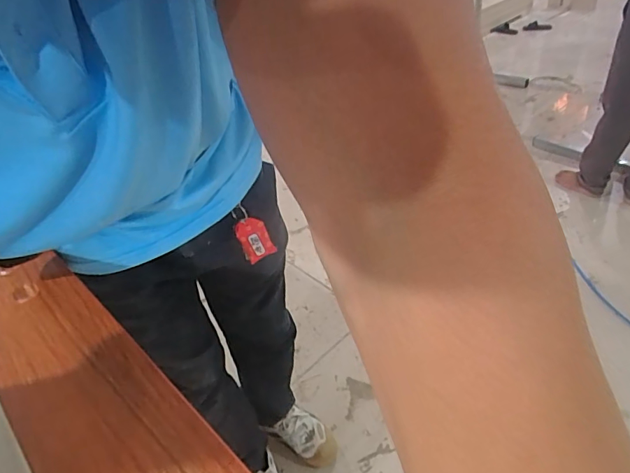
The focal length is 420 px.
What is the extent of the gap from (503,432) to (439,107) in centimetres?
7.9

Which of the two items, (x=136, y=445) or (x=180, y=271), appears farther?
(x=180, y=271)

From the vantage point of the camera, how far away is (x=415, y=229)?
0.339ft

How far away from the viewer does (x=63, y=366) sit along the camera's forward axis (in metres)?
0.38

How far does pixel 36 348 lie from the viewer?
40.3 cm

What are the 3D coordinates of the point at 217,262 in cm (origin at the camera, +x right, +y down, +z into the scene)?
(-15.6, 4.2, 69.1)

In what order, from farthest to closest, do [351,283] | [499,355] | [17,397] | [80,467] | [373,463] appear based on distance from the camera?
[373,463], [17,397], [80,467], [351,283], [499,355]

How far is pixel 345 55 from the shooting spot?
11.2cm

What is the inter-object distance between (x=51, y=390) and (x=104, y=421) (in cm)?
6.8

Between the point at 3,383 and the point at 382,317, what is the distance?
1.300ft

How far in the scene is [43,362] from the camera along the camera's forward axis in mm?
389

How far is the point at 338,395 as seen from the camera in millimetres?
1225

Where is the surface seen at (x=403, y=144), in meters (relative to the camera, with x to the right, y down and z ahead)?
(0.023, -0.024, 0.107)

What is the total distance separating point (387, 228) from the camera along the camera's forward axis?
11.0 cm

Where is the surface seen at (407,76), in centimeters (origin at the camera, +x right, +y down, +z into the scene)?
(2.4, -4.2, 10.7)

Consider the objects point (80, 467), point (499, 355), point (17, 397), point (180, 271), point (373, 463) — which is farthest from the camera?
point (373, 463)

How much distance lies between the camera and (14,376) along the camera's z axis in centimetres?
38.3

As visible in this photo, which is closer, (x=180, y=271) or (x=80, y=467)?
(x=80, y=467)

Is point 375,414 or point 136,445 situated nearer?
point 136,445

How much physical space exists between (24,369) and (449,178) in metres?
0.42

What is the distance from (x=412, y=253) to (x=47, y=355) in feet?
1.33

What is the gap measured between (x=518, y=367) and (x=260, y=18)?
0.11 meters

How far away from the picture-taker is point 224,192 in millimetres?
604
